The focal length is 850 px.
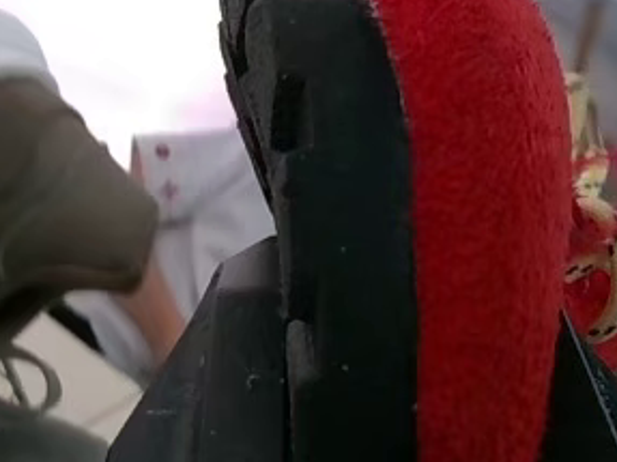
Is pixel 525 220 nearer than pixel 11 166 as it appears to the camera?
Yes

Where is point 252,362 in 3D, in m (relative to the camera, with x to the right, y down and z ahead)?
(-0.005, 0.011, 0.071)

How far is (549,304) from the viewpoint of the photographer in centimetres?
6.4

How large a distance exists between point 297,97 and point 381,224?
1.3 cm

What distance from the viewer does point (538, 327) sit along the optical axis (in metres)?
0.062

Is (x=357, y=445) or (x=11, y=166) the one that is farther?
(x=11, y=166)

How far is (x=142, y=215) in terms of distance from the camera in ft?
0.807

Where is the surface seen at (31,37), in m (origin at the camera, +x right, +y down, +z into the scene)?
(-0.083, -0.058, 0.250)

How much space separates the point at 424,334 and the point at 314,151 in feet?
0.051

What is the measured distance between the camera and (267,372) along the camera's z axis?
0.230 feet

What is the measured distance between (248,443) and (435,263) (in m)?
0.019

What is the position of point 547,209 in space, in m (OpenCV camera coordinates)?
(0.018, -0.002, 0.063)

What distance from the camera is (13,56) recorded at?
9.31 inches

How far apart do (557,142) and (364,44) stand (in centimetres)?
1.7

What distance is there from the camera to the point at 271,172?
0.068 m

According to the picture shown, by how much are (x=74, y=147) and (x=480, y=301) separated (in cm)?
19.0

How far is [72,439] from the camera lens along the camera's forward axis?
0.827ft

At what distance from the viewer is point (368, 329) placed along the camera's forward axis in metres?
0.061

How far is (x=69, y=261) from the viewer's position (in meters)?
0.233
